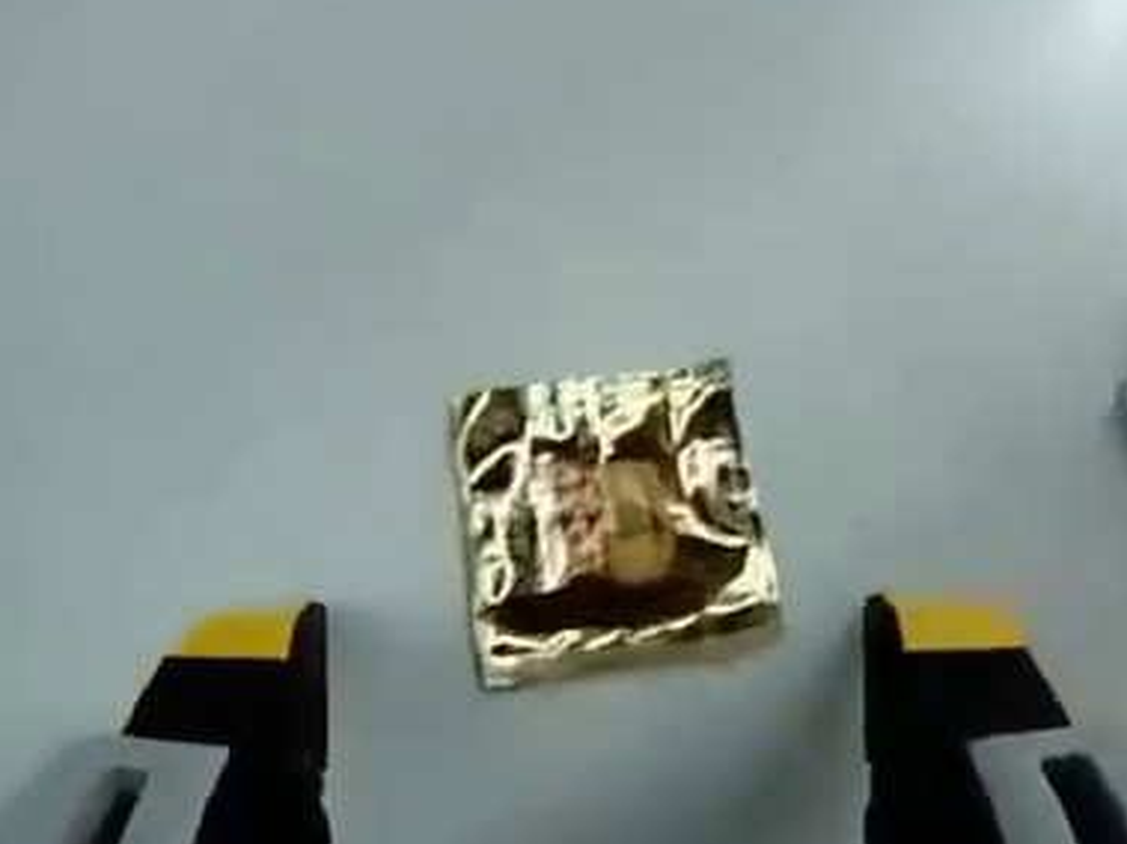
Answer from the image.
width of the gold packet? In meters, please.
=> 0.063 m wide.
